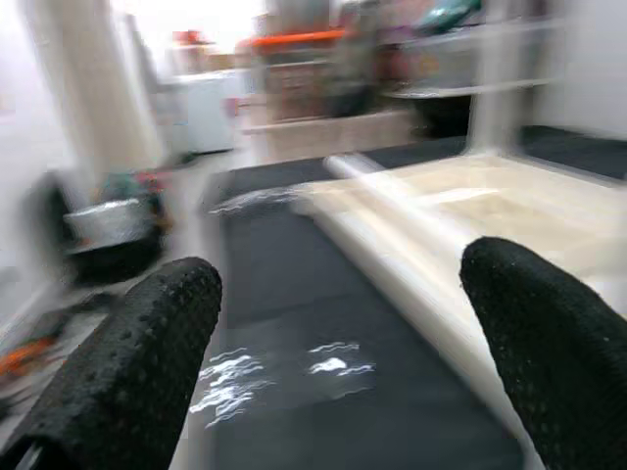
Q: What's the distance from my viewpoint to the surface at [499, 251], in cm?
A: 8.8 cm
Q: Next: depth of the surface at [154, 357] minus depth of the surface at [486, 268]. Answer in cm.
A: -2.3 cm
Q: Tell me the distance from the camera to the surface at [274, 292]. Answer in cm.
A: 41.8 cm
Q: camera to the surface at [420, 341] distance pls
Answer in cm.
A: 34.2 cm
